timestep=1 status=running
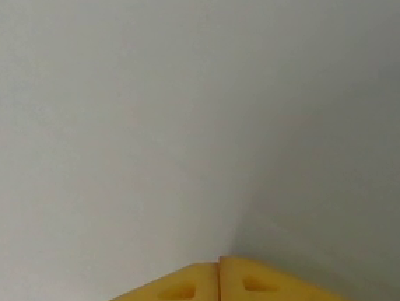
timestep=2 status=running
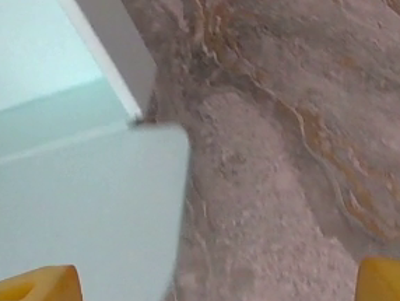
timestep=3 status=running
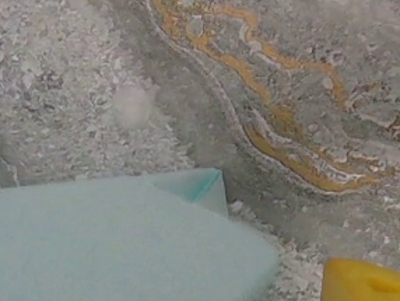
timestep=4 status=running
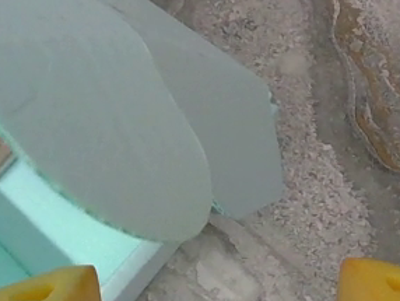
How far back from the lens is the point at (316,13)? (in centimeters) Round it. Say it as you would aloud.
twenty-four centimetres

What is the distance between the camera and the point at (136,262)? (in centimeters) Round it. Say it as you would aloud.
nineteen centimetres

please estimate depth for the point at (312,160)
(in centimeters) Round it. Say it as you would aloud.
twenty-two centimetres

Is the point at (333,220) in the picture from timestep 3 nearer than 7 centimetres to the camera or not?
no

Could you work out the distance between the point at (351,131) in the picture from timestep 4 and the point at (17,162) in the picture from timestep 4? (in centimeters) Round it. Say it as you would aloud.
fourteen centimetres

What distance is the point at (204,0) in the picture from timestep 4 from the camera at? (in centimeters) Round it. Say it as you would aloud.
twenty-five centimetres

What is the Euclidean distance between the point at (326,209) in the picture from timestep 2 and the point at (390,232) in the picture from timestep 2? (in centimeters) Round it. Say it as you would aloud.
three centimetres

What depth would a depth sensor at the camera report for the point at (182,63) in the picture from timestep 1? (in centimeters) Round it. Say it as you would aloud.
ten centimetres

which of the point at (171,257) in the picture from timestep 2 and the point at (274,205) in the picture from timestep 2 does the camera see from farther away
the point at (274,205) in the picture from timestep 2

